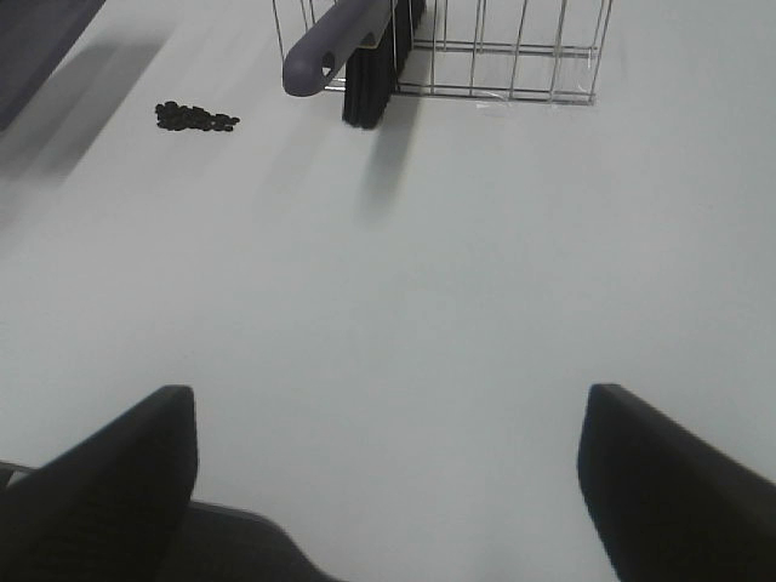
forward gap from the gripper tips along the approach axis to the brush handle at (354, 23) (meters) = 0.366
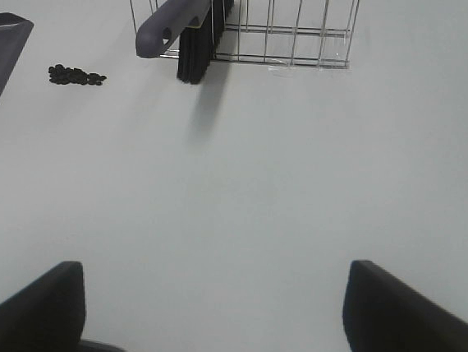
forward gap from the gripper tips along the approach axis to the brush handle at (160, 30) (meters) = 0.309
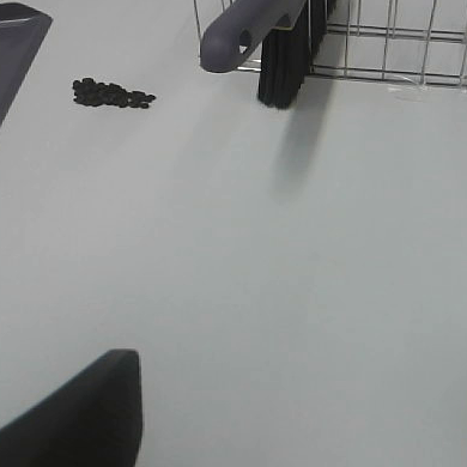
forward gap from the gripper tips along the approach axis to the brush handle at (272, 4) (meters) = 0.371
